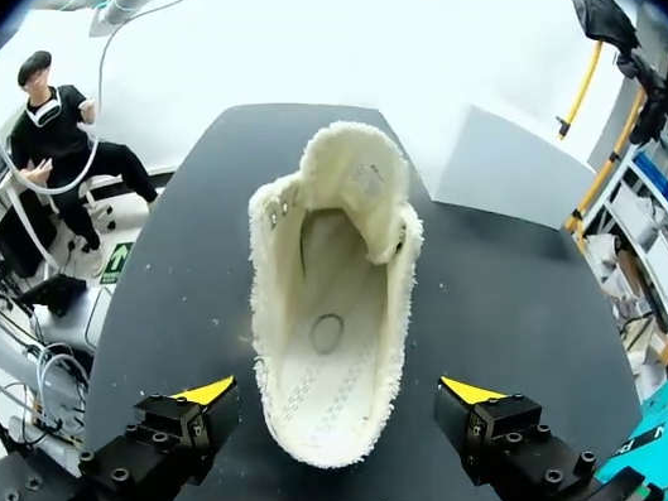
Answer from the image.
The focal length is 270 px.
[request] Estimate the width of the shoe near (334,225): is it above 4 centimetres? Reply YES or NO.
[reply] YES
[request] To reach the insole in this image, which way should the shoe go vertically?
[reply] down
